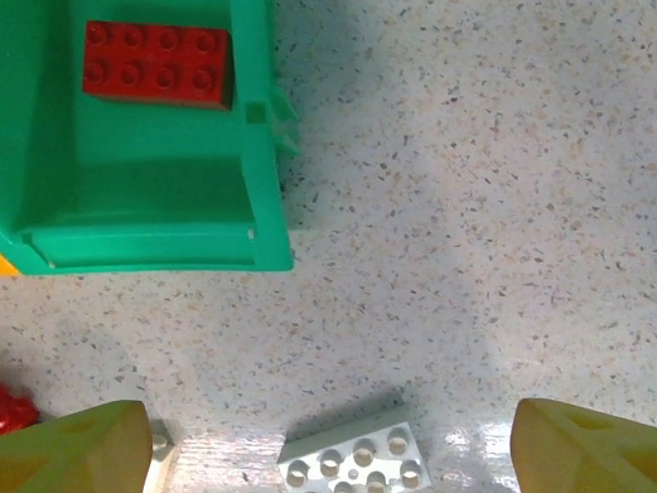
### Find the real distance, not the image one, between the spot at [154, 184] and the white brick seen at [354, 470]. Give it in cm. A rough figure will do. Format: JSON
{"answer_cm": 16}

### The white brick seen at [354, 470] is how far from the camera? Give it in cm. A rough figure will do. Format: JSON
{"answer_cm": 22}

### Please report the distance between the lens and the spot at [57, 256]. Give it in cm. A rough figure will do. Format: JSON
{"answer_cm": 21}

